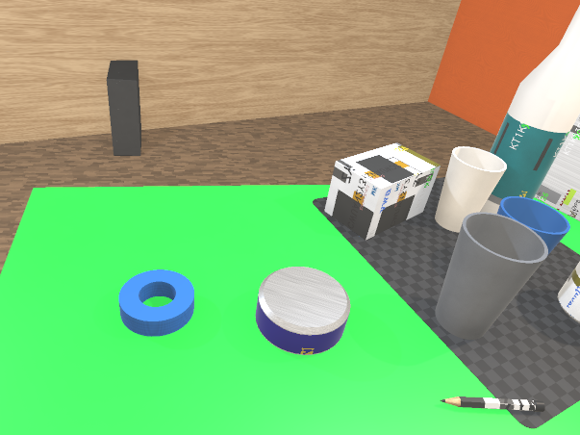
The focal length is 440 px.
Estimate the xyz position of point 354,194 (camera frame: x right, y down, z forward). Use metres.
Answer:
(0.078, -0.027, 0.529)

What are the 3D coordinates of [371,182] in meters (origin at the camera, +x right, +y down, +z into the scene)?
(0.095, -0.041, 0.503)

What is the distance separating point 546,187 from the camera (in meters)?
0.685

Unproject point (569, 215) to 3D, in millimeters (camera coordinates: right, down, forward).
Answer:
(433, -4, 668)

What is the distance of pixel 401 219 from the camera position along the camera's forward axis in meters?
0.578

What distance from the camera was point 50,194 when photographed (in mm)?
523

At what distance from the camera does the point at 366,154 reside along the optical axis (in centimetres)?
56.4

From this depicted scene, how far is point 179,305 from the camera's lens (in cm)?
38.4

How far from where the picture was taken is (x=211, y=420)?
322 millimetres

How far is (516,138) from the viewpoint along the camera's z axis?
53.7 centimetres

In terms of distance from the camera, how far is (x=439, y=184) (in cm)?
69.3

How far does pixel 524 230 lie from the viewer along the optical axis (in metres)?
0.403
